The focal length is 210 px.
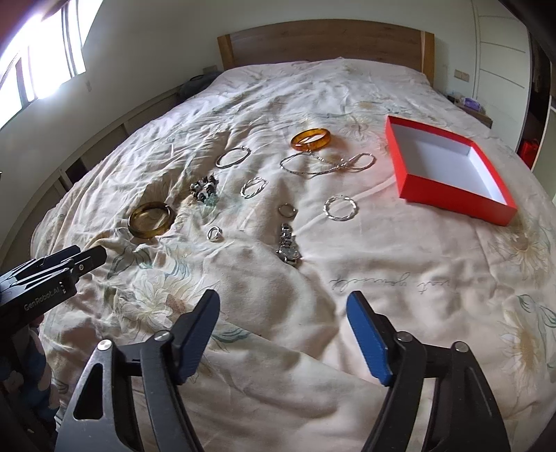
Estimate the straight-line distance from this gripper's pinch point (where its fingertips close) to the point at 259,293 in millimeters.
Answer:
61

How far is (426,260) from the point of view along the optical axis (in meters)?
0.180

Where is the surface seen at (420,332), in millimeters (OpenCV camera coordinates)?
(113, 79, 137)

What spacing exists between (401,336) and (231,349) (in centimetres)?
12.3

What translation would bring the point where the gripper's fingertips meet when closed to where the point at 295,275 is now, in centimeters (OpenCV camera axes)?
(1.0, 0.0, 7.2)

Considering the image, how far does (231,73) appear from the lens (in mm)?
1213

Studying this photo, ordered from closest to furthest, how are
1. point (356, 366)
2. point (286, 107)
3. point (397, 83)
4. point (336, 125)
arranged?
1. point (356, 366)
2. point (336, 125)
3. point (286, 107)
4. point (397, 83)

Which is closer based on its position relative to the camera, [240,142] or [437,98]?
[240,142]

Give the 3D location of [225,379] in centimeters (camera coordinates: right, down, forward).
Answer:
(-4.4, 10.9, 13.2)

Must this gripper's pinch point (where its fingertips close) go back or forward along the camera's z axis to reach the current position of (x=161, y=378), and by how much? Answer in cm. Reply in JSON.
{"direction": "back", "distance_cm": 8.3}

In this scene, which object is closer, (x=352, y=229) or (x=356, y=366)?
(x=356, y=366)

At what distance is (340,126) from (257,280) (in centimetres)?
36.5

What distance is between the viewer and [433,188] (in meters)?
0.206

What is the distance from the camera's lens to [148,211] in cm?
29.4

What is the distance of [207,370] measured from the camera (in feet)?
0.448

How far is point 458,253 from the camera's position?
17.6cm

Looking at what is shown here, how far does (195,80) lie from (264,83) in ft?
3.724

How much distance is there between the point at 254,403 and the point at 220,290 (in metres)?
0.101

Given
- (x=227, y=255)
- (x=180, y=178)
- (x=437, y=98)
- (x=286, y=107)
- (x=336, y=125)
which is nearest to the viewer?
(x=227, y=255)

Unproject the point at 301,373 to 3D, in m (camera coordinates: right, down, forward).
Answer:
(0.013, 0.100, 0.134)

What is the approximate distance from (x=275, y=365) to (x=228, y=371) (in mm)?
36

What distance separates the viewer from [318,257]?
213 millimetres

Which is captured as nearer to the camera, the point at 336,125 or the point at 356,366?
the point at 356,366

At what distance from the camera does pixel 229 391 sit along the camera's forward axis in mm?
128

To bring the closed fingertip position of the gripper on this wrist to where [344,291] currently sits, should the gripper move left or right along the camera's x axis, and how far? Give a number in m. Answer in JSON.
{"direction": "right", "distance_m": 0.053}

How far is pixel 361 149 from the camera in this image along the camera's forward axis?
0.333 m

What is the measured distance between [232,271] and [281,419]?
13.8 centimetres
